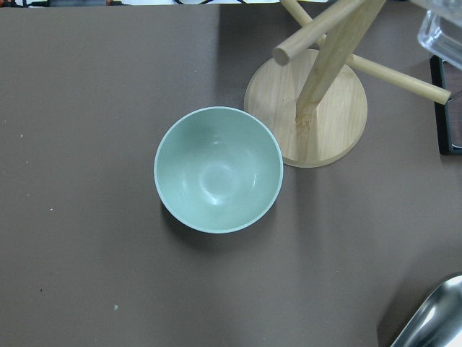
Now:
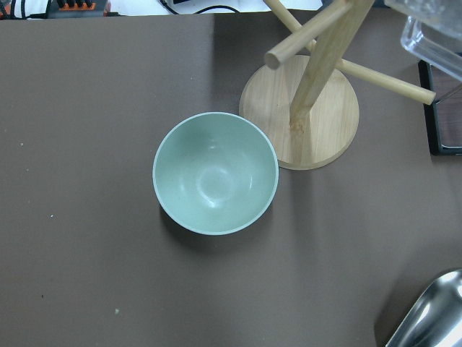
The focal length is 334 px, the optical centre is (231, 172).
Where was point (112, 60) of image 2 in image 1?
[114, 51]
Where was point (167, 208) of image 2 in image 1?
[168, 204]
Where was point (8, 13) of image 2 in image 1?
[9, 1]
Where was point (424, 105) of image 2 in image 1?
[435, 104]
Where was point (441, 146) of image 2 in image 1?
[451, 146]
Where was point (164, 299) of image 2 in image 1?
[164, 296]
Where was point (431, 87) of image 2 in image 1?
[443, 85]
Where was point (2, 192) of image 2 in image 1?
[1, 185]
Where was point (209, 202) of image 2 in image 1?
[212, 198]
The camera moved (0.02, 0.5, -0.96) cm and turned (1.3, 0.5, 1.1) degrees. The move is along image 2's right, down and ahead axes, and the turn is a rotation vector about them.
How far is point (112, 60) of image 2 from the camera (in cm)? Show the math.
In image 1: (114, 51)
Lens distortion: small
Corrected for the turn = (114, 51) rotated by (-1.3, -0.5, -1.1) degrees = (109, 61)
Parallax in x = 109 − 112 = -3 px, too small to triangulate
Estimated depth ≈ 44.5 cm
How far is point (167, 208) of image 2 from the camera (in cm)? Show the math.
In image 1: (168, 204)
Lens distortion: small
Corrected for the turn = (168, 204) rotated by (-1.3, -0.5, -1.1) degrees = (166, 213)
Parallax in y = 213 − 208 = 5 px, too small to triangulate
Estimated depth ≈ 34.7 cm
